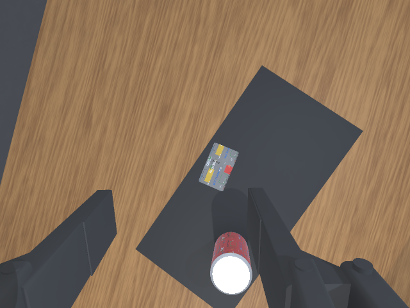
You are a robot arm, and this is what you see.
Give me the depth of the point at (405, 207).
About 19.9 inches
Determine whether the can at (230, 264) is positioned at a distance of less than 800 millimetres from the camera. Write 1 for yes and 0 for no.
1
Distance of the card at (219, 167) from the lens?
About 21.2 inches
